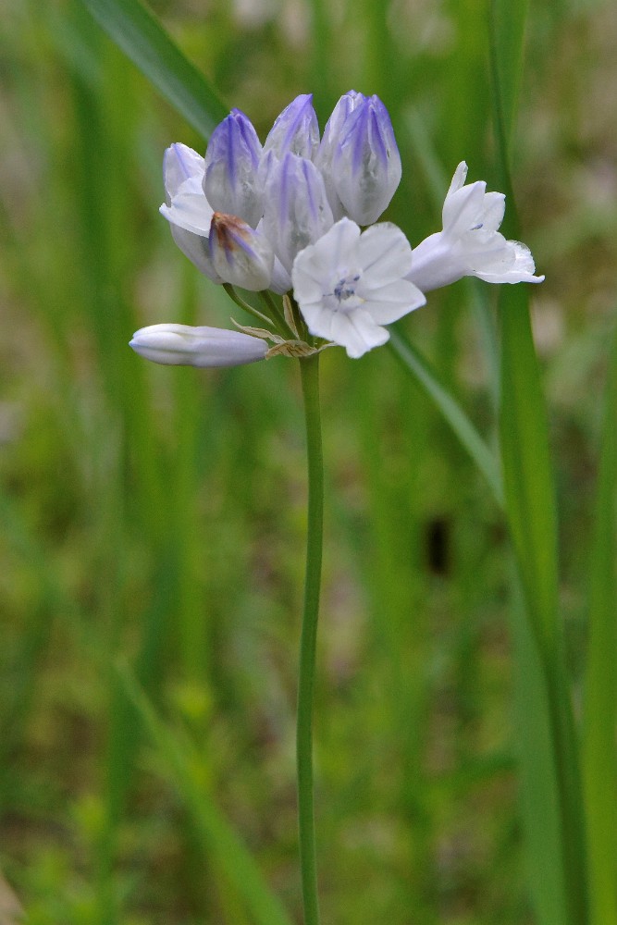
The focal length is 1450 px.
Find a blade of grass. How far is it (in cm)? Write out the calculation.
Position in the image: (449, 412)
Edges: (391, 328), (502, 506)
Apparent span = sqrt((502 - 391)^2 + (506 - 328)^2) = 210 px
Real span: about 3.7 cm
Distance from the camera = focal length * real span / apparent span = 1450 * 3.7 / 210 = 25.5 cm
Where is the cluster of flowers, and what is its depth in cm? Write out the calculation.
Position in the image: (319, 229)
Edges: (172, 232), (524, 246)
Apparent span = sqrt((524 - 172)^2 + (246 - 232)^2) = 352 px
Real span: about 5.3 cm
Distance from the camera = focal length * real span / apparent span = 1450 * 5.3 / 352 = 21.8 cm
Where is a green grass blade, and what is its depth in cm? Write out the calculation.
Position in the image: (527, 463)
Edges: (508, 286), (547, 649)
Apparent span = sqrt((547 - 508)^2 + (649 - 286)^2) = 365 px
Real span: about 5.9 cm
Distance from the camera = focal length * real span / apparent span = 1450 * 5.9 / 365 = 23.4 cm
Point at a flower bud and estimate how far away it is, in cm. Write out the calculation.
Position in the image: (188, 206)
Edges: (177, 143), (208, 278)
Apparent span = sqrt((208 - 177)^2 + (278 - 143)^2) = 139 px
Real span: about 2.1 cm
Distance from the camera = focal length * real span / apparent span = 1450 * 2.1 / 139 = 21.9 cm
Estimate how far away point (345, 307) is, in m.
0.214
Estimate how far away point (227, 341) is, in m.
0.224
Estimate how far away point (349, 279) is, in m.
0.211
